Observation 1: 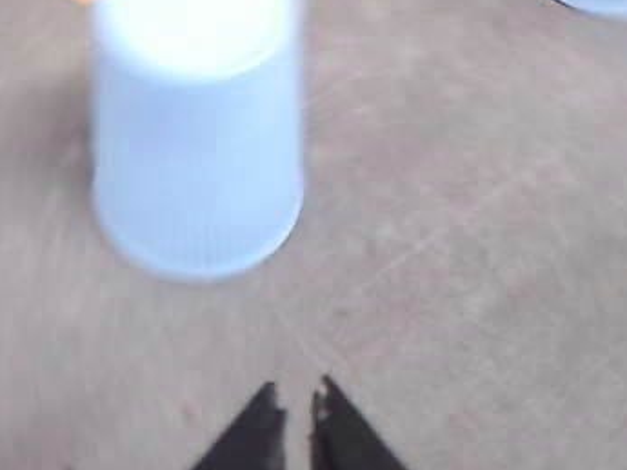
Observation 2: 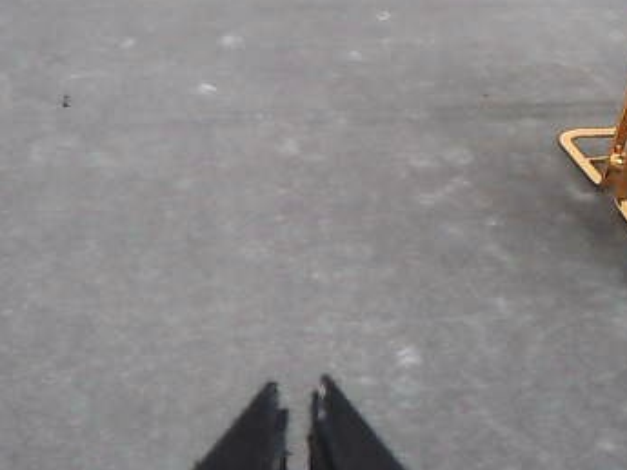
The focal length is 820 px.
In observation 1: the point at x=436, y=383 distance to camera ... 12.3 in
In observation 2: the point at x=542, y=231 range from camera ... 14.4 in
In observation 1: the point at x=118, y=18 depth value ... 9.2 in
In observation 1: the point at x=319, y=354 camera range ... 12.4 in
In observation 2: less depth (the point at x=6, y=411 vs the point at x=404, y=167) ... the point at x=6, y=411
